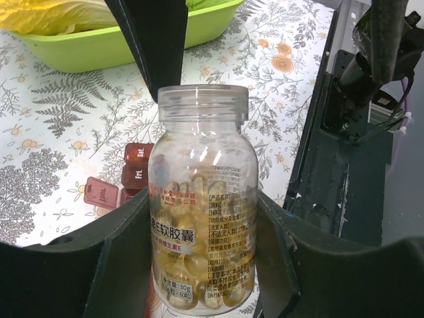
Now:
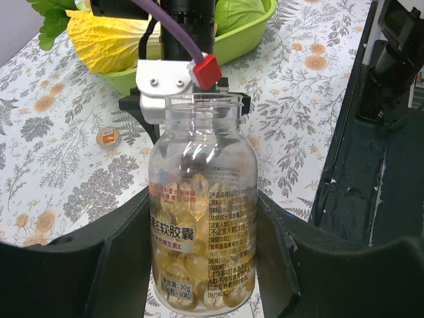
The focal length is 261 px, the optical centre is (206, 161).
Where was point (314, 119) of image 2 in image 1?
[280, 125]
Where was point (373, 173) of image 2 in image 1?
[337, 189]
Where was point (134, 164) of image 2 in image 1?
[62, 162]
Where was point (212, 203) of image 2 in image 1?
moved
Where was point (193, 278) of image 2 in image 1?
moved
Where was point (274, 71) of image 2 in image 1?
[239, 66]
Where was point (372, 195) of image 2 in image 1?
[336, 213]
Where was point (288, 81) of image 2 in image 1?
[254, 79]
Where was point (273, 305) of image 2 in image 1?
on the gripper
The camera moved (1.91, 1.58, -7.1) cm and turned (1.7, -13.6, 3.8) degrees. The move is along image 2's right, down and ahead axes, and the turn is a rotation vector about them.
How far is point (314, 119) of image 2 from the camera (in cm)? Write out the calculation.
In image 1: (280, 125)
Lens distortion: small
Corrected for the turn = (280, 125) rotated by (-1.7, 13.6, -3.8) degrees = (350, 122)
Parallax in x = 350 - 314 = 36 px
Pixels from centre = 350 - 206 = 144 px
Depth = (focal length × move right - pixels from centre × move ahead) / parallax = (261 × 1.91 - 144 × (-7.1)) / 36 = (498.51 - (-1022.4)) / 36 = 1520.91 / 36 = 42.2 cm
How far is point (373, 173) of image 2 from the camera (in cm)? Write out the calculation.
In image 1: (337, 189)
Lens distortion: small
Corrected for the turn = (337, 189) rotated by (-1.7, 13.6, -3.8) degrees = (430, 190)
Parallax in x = 430 - 373 = 57 px
Pixels from centre = 430 - 206 = 224 px
Depth = (focal length × move right - pixels from centre × move ahead) / parallax = (261 × 1.91 - 224 × (-7.1)) / 57 = (498.51 - (-1590.4)) / 57 = 2088.91 / 57 = 36.6 cm
